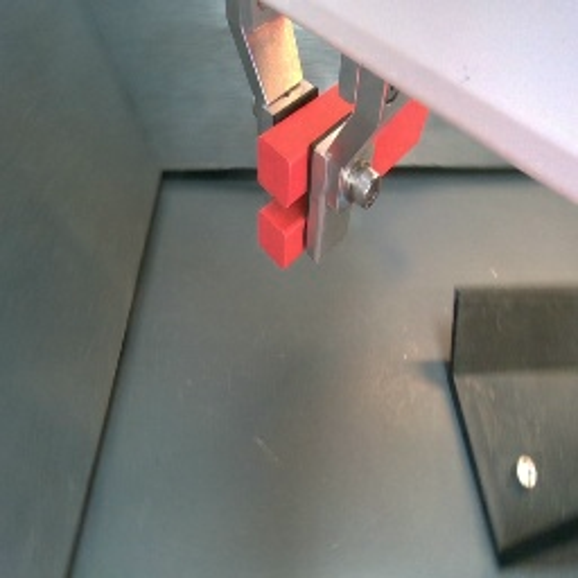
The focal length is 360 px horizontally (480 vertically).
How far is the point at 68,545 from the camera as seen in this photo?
16.7cm

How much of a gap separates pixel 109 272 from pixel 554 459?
27.4 cm

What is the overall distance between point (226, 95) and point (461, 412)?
246 mm

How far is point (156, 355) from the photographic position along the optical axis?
22.6 cm

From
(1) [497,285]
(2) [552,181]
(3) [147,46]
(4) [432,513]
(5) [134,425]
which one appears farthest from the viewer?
(3) [147,46]

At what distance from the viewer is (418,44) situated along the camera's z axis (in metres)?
0.071

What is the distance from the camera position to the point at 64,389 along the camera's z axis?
7.32 inches

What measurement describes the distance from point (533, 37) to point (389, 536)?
174 millimetres

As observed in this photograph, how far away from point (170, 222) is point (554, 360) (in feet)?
0.898

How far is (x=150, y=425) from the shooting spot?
0.671ft

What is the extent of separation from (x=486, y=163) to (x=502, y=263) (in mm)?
77

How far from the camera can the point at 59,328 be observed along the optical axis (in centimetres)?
19.3

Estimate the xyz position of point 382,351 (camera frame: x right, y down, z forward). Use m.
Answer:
(0.065, 0.029, 0.229)

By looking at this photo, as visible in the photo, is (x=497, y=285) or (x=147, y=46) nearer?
(x=497, y=285)

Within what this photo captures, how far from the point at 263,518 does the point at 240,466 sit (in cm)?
2.4

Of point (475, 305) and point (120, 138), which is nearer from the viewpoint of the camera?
point (475, 305)

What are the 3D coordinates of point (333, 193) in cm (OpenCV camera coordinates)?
(1.8, -2.5, 12.2)

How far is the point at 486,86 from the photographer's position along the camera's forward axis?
6.4cm

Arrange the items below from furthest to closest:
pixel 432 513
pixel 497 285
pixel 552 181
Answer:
pixel 497 285, pixel 432 513, pixel 552 181

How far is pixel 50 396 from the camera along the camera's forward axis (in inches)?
7.08

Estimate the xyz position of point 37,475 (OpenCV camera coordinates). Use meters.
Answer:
(-0.116, 0.065, 0.165)

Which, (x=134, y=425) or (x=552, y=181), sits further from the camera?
(x=134, y=425)

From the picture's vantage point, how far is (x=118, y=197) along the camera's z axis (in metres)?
0.253
